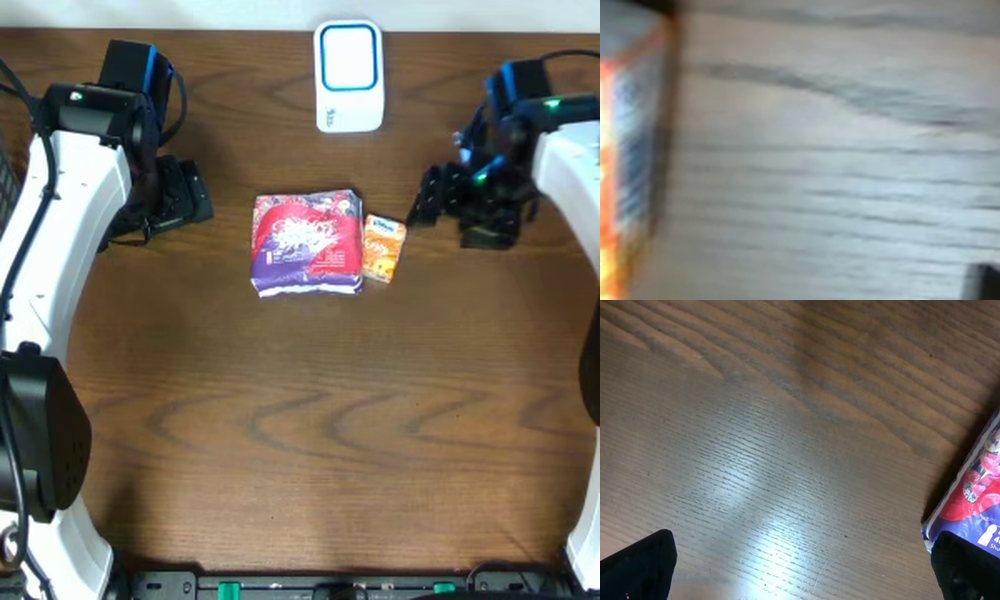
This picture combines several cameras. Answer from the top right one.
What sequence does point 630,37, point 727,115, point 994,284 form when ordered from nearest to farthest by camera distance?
1. point 994,284
2. point 630,37
3. point 727,115

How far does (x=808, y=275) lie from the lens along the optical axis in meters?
0.170

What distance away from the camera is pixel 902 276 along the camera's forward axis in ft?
0.531

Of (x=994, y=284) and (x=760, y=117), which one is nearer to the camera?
(x=994, y=284)

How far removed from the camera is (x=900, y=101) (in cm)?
13.8

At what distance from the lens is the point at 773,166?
0.505ft

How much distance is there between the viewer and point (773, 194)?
15.8cm

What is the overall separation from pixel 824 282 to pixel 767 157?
0.037m

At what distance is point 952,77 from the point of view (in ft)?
0.433

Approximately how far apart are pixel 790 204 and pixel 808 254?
0.015m

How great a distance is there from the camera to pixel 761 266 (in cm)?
17.2

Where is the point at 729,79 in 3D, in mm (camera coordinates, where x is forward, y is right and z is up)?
(144, -16, 16)

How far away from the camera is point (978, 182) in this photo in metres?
0.143

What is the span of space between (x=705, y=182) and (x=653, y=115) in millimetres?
24

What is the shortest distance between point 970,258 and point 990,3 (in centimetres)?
5.9

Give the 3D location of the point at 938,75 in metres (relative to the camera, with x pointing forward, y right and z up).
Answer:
(0.133, 0.027, 0.015)

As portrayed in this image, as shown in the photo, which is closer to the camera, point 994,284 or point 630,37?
point 994,284

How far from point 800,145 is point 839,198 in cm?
1.6

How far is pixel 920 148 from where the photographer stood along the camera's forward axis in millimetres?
142

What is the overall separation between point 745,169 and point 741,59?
0.095 feet

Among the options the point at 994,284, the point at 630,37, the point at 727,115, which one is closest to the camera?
the point at 994,284

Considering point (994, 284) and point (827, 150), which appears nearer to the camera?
point (994, 284)

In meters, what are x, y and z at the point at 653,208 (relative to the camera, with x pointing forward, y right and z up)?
(0.171, -0.039, -0.015)
